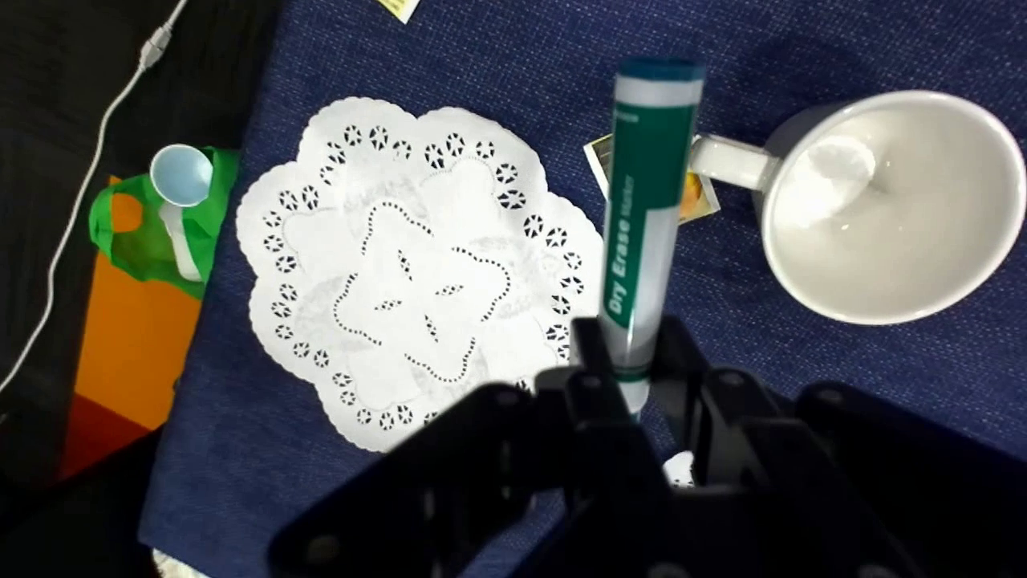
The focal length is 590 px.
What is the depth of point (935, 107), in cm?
22.8
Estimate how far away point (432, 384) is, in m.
0.41
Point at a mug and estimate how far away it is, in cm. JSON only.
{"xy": [891, 232], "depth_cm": 27.9}
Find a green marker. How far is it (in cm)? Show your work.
Position in the image: (651, 176)
Endpoints: (604, 228), (674, 240)
Apparent span = √((674 − 604)² + (240 − 228)²) = 71 px
Real span ≈ 1.7 cm
Distance from the camera = focal length × real span / apparent span = 590 × 1.7 / 71 = 14.1 cm
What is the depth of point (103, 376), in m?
1.55
